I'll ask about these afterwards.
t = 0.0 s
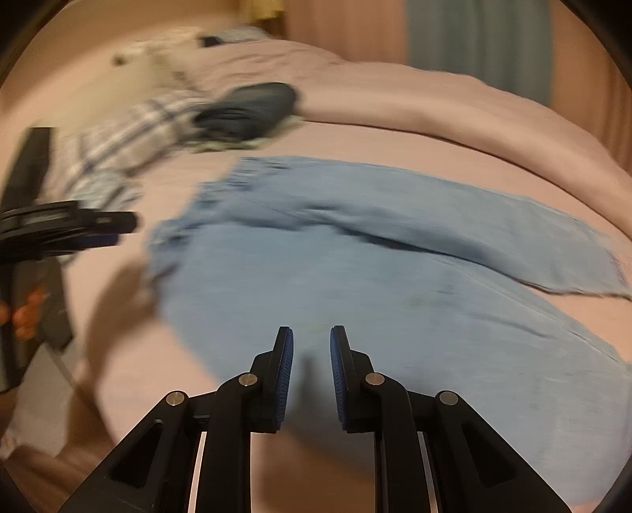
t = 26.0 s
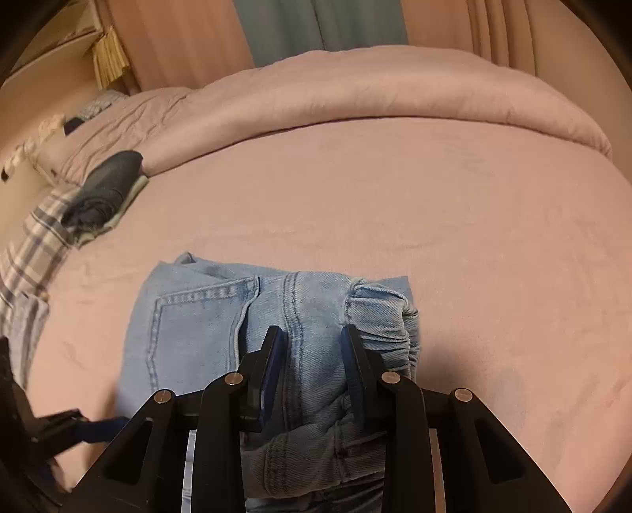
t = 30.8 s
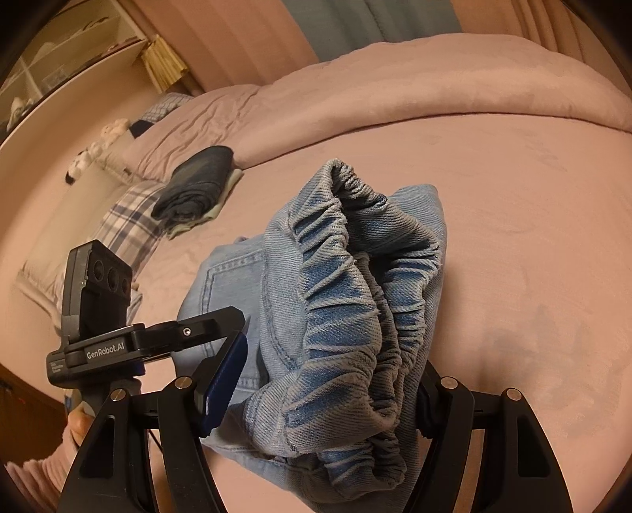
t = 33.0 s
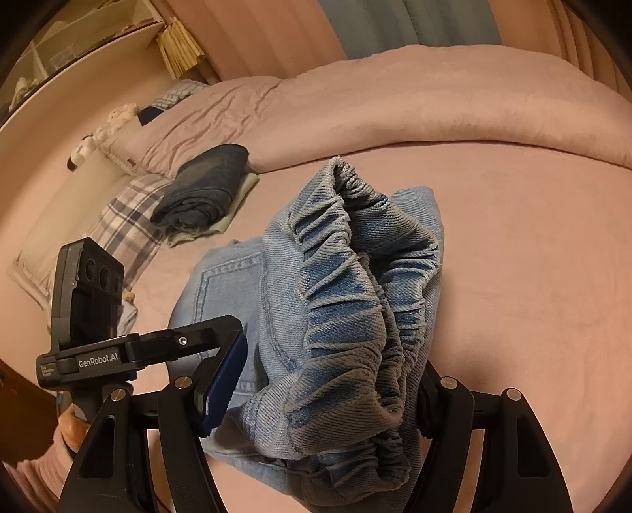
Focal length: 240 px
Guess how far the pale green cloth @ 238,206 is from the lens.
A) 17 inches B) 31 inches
A
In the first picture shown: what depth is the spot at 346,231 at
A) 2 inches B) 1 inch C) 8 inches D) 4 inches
C
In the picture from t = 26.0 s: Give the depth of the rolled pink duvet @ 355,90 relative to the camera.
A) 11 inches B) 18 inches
A
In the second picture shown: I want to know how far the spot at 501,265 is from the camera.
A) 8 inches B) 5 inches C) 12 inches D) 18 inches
B
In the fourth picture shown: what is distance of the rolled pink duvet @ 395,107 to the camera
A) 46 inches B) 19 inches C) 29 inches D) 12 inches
D
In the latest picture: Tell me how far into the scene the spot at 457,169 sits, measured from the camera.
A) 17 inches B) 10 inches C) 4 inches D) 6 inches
B
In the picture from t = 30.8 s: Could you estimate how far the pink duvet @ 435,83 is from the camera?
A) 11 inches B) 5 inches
A
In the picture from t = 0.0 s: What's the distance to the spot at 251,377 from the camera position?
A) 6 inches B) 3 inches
B
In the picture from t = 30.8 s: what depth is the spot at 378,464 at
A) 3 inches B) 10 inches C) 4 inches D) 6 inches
A
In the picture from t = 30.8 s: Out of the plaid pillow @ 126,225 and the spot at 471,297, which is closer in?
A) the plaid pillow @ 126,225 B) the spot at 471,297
B
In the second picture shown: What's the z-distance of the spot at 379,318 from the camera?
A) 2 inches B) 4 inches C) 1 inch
B
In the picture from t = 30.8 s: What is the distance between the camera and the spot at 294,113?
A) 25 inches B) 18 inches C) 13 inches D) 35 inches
B
